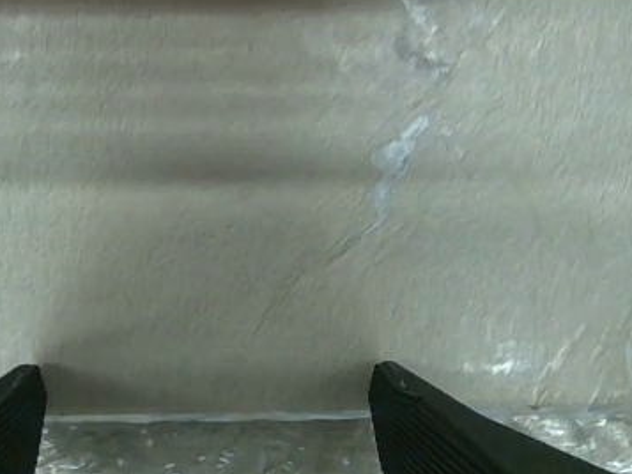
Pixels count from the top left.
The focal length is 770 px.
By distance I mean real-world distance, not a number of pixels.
What's the length of the vector from the spot at pixel (7,34) to the spot at pixel (84,6)? A rough figure will do. About 15 mm.
For this photo, is the spot at pixel (52,25) or the spot at pixel (300,446) closer to the camera? The spot at pixel (52,25).
Under 100 mm from the camera, the spot at pixel (602,321)? No.
I want to know how far the spot at pixel (52,25) is from the spot at pixel (470,167). A rough figure will do. About 82 mm.
Taking 70 mm as the threshold, is the spot at pixel (179,78) beyond it from the camera? Yes.
i need the depth for the spot at pixel (7,34)
A rough figure will do. About 133 mm.
